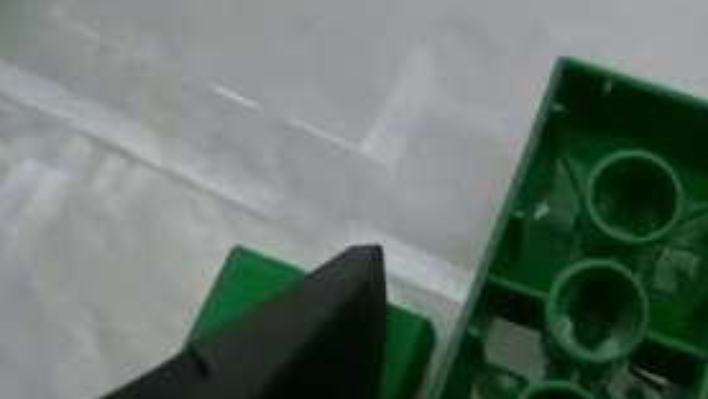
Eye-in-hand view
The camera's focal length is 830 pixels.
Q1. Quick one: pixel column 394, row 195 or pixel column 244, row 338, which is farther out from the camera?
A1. Pixel column 394, row 195 is more distant.

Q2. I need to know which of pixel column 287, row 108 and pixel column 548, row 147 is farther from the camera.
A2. That's pixel column 287, row 108.

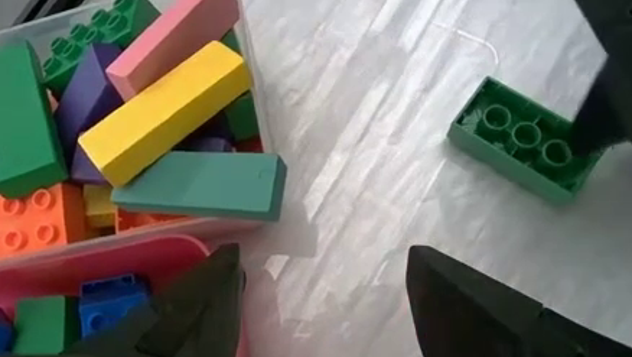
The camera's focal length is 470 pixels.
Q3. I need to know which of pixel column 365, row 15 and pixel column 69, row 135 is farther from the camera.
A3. That's pixel column 365, row 15.

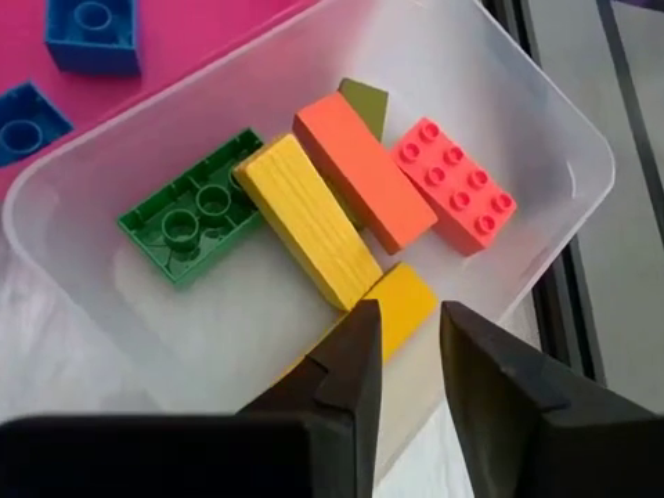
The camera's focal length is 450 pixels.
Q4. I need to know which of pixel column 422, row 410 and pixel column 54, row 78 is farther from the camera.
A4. That's pixel column 54, row 78.

